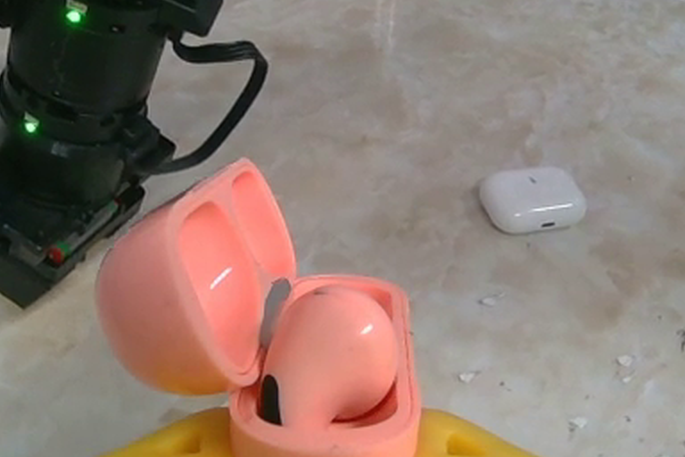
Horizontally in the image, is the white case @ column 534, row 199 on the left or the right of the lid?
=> Right
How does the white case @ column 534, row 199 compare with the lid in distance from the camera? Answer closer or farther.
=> Farther
